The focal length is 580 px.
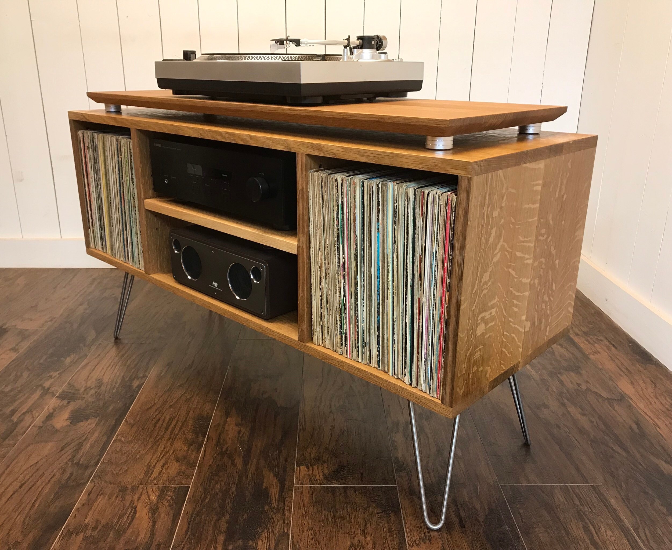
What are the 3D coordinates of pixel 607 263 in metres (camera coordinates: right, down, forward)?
(0.87, -0.04, 1.87)

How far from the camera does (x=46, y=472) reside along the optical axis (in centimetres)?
109

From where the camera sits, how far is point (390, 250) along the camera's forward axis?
2.78ft

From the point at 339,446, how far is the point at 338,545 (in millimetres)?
257

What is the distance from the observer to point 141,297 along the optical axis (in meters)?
1.94

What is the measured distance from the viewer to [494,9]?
76.4 inches

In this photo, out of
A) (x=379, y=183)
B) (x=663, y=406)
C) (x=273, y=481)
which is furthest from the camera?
(x=663, y=406)

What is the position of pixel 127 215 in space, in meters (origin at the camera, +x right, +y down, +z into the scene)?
(-0.48, -0.14, 1.34)

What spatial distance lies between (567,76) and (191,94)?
1.40 m

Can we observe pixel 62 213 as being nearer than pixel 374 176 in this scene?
No

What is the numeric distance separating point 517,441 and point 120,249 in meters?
1.00

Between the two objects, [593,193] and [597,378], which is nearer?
[597,378]

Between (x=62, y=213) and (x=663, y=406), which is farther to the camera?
(x=62, y=213)

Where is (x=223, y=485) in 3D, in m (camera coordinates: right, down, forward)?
(-0.20, 0.38, 1.06)

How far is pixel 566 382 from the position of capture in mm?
1423

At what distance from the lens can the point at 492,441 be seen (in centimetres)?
119

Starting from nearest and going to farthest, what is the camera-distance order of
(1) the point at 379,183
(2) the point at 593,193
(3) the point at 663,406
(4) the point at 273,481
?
(1) the point at 379,183 → (4) the point at 273,481 → (3) the point at 663,406 → (2) the point at 593,193

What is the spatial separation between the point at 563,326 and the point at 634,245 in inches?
31.2

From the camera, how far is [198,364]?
1506mm

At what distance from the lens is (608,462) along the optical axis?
1.13 metres

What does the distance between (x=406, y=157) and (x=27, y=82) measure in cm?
181

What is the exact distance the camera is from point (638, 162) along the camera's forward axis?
5.54ft

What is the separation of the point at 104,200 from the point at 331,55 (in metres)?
0.67
